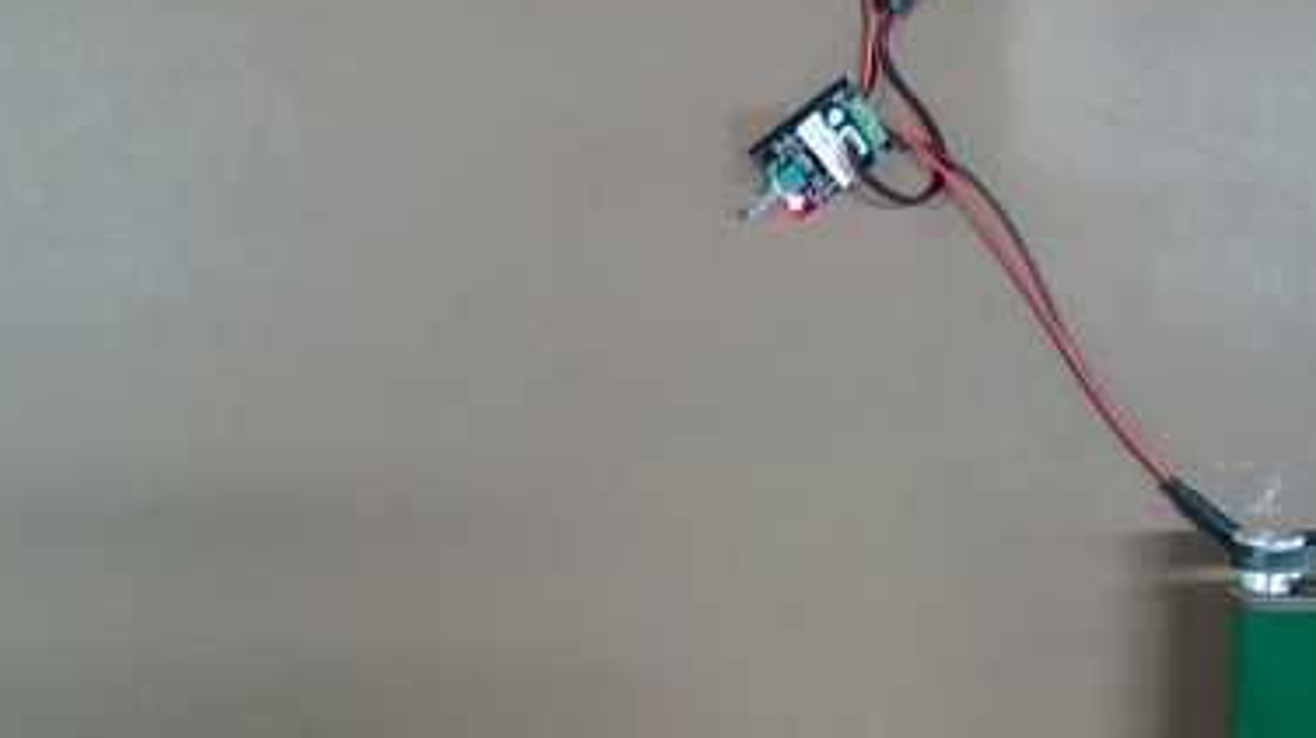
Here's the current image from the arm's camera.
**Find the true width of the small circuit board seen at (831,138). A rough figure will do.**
It measures about 0.03 m.

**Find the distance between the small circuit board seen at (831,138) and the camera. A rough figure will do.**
Approximately 0.54 m.

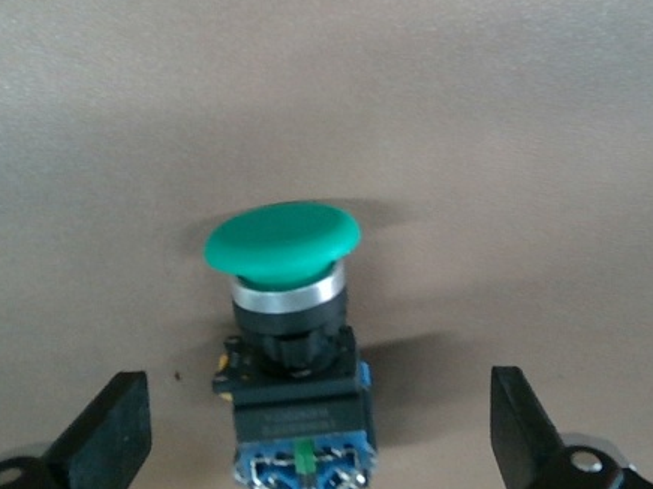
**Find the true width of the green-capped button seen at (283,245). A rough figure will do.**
It measures about 0.04 m.

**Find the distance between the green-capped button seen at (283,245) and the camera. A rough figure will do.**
Approximately 0.14 m.

